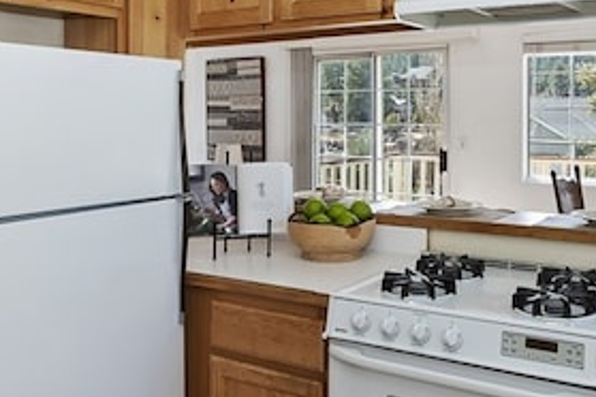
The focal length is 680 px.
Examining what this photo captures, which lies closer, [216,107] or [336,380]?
[336,380]

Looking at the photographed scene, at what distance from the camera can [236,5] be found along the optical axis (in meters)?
2.63

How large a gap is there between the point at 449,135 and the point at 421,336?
3.89 metres

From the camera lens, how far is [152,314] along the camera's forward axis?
221cm

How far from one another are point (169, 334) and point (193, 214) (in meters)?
0.59

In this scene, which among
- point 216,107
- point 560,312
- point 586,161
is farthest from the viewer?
point 216,107

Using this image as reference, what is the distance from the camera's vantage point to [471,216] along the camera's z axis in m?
2.44

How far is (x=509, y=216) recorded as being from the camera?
7.98ft

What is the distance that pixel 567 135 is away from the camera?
5.03 metres

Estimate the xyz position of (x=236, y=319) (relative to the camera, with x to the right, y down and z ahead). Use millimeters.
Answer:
(-182, 368, 2220)

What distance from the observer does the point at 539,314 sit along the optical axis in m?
1.68

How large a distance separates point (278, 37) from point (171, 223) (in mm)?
869

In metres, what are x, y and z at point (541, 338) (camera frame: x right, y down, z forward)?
(0.58, 0.33, 1.60)

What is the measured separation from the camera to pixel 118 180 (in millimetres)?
2062

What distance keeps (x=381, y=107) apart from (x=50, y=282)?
4.28 meters

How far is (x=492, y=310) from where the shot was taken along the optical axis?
177cm

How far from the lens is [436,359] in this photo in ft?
5.79

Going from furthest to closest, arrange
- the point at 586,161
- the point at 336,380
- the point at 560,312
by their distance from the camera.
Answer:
the point at 586,161, the point at 336,380, the point at 560,312

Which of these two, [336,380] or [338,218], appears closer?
[336,380]

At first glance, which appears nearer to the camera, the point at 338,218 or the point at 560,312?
the point at 560,312

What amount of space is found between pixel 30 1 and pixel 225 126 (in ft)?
13.9

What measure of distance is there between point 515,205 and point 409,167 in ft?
3.26

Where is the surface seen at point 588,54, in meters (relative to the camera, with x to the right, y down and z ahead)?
(2.22, -1.09, 4.88)
